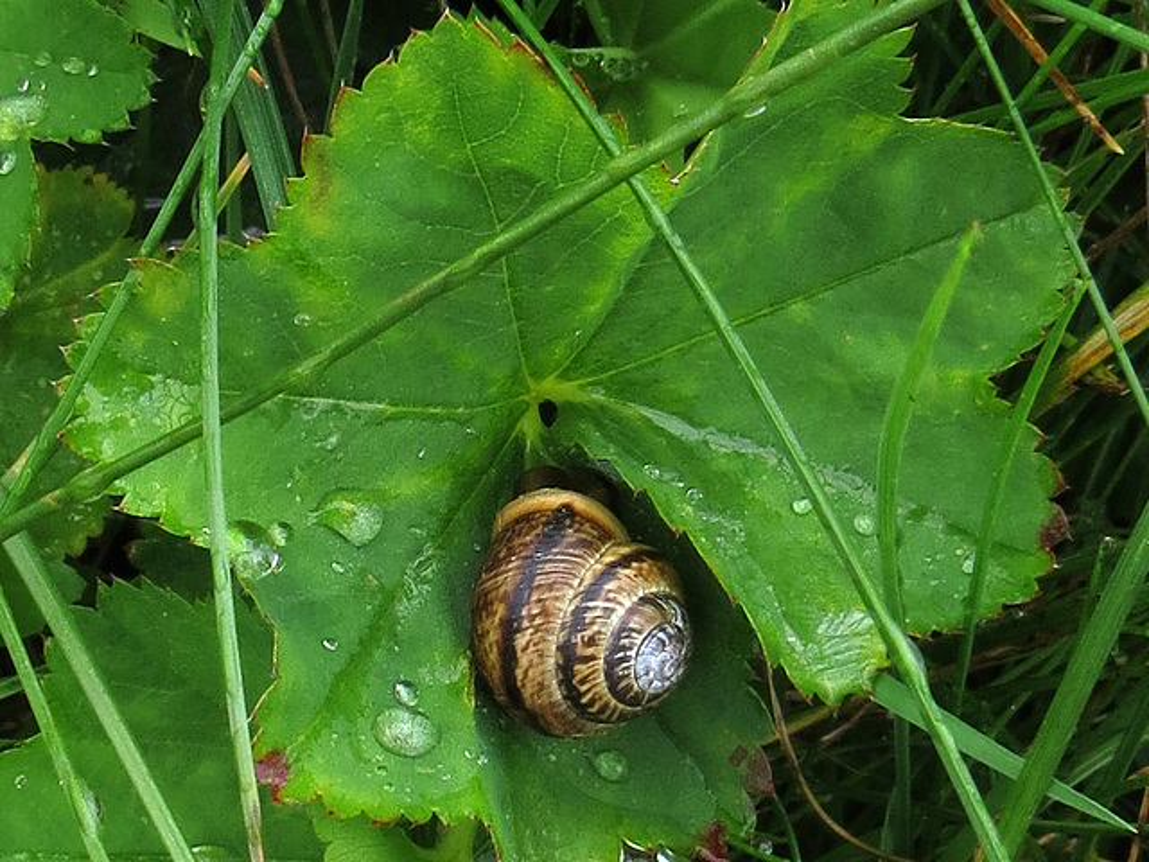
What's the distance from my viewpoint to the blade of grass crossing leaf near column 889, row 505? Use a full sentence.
The depth of the blade of grass crossing leaf near column 889, row 505 is 0.134 metres.
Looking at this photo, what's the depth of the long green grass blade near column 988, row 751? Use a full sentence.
From the viewpoint of this photo, the long green grass blade near column 988, row 751 is 0.152 metres away.
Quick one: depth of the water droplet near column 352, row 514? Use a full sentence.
Judging by eye, the water droplet near column 352, row 514 is 0.151 metres from the camera.
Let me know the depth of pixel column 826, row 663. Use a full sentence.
Looking through the camera, pixel column 826, row 663 is about 0.152 metres away.
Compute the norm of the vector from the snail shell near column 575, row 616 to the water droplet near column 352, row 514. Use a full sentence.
A string stretched from the snail shell near column 575, row 616 to the water droplet near column 352, row 514 would measure 0.024 metres.
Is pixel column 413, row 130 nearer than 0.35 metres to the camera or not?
yes
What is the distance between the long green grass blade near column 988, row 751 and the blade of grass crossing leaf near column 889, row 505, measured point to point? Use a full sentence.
From the long green grass blade near column 988, row 751 to the blade of grass crossing leaf near column 889, row 505 it is 0.030 metres.
